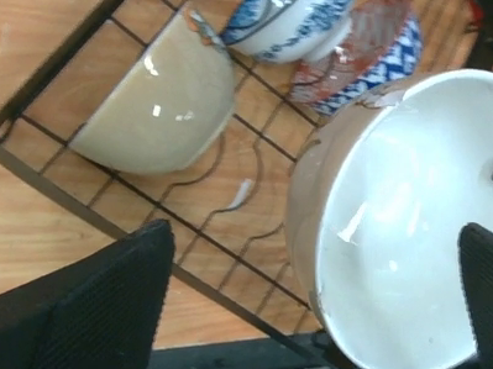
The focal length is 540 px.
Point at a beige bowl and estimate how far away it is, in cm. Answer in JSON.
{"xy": [153, 126], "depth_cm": 29.7}
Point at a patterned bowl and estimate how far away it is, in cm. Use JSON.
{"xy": [295, 5], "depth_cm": 34.1}
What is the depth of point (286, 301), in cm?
41.1
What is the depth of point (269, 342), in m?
0.423
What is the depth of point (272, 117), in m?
0.425
